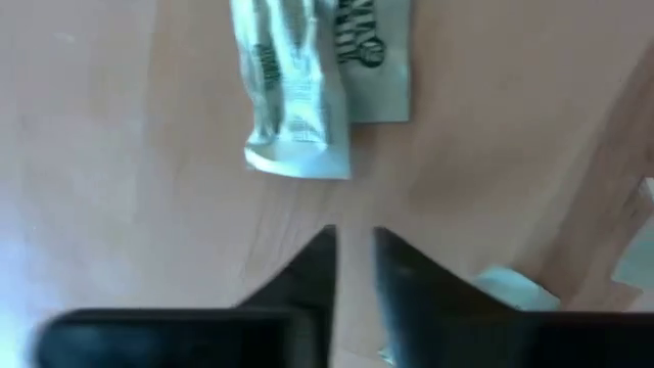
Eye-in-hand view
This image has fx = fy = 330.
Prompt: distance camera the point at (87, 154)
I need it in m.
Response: 0.120

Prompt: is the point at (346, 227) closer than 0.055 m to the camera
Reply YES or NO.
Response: NO

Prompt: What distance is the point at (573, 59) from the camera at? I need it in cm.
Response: 9.1

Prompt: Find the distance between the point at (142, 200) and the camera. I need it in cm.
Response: 12.4

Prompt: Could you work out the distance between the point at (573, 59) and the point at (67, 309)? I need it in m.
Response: 0.215

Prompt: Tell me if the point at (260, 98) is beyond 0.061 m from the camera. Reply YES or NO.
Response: YES

